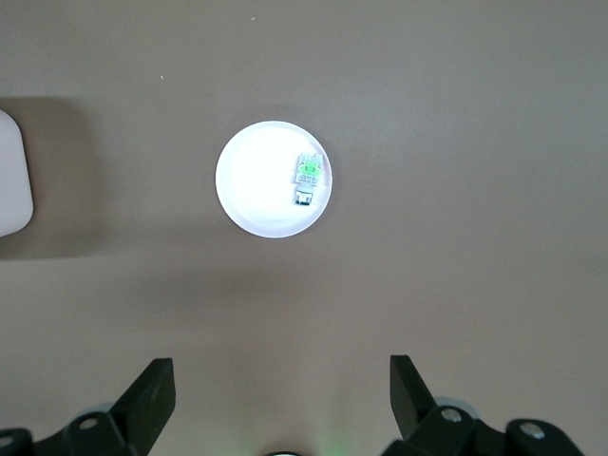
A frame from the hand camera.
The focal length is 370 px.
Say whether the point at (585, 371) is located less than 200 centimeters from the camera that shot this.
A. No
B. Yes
B
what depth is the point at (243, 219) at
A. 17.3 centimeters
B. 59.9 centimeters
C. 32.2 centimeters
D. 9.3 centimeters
B
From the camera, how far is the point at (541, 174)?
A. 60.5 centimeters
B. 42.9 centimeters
A
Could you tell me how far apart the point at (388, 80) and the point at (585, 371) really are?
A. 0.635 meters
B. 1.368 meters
A
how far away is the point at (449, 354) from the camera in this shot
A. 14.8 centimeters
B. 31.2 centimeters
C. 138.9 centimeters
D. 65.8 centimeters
D
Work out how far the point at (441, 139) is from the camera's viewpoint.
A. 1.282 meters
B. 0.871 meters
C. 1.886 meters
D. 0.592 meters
D
